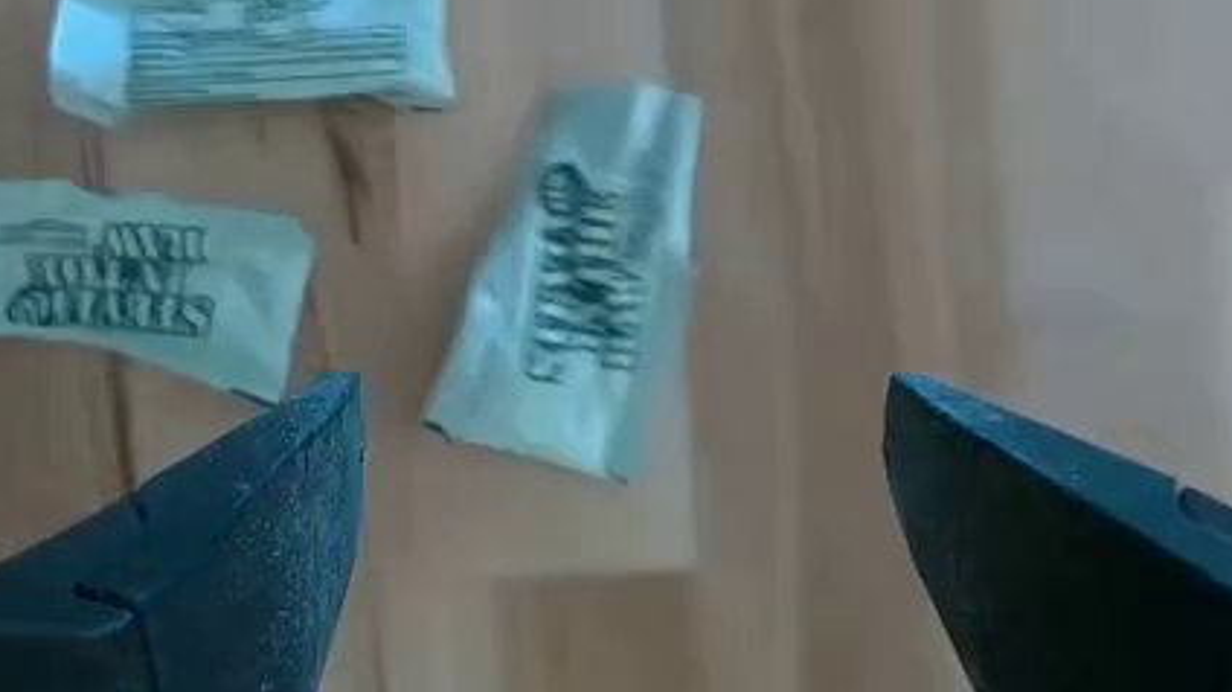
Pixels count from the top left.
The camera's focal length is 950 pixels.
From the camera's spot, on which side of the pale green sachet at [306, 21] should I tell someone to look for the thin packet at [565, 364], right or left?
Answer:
right
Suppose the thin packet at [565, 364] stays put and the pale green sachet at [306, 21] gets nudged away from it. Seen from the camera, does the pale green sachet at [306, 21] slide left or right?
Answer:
left
